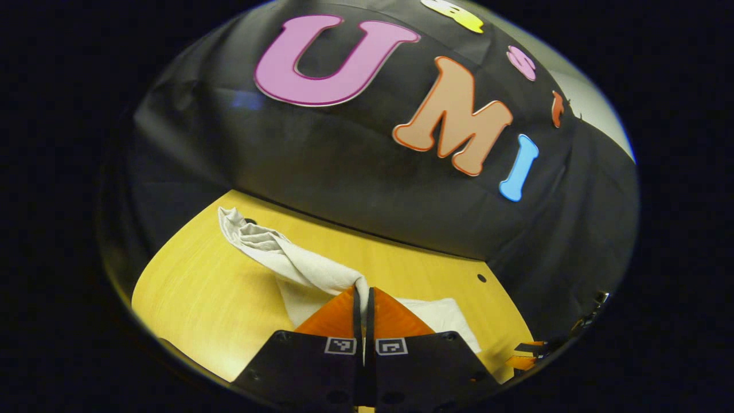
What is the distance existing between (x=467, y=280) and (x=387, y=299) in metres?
0.581

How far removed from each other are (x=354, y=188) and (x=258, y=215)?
0.879 feet

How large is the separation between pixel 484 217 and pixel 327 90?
0.611 metres

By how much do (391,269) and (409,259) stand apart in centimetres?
9.9

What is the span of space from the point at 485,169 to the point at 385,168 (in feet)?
0.957

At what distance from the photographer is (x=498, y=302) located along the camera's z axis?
46.2cm

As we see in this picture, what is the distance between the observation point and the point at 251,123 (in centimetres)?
30.4

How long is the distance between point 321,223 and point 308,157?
22.7 centimetres

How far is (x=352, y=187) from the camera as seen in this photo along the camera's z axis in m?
0.436

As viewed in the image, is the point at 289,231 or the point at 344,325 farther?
the point at 289,231

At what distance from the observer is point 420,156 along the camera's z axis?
39.8 cm

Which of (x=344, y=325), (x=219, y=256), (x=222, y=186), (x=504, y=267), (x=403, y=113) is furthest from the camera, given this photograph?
(x=504, y=267)

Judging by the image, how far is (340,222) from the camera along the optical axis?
505 millimetres

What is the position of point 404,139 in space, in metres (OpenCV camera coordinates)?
(0.083, -0.175, 0.367)

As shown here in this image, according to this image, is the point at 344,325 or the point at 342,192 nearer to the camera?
the point at 344,325

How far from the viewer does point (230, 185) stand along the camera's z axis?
0.400 metres

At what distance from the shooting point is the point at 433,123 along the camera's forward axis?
1.136 ft

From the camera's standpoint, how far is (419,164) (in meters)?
0.413

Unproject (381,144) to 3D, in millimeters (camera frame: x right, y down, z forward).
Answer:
(32, -160, 373)

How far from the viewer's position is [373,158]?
1.286 ft

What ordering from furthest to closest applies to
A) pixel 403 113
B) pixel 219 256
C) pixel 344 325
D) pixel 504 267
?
pixel 504 267
pixel 403 113
pixel 219 256
pixel 344 325

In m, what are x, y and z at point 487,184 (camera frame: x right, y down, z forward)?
(0.362, -0.086, 0.458)

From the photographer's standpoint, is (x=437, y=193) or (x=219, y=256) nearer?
(x=219, y=256)
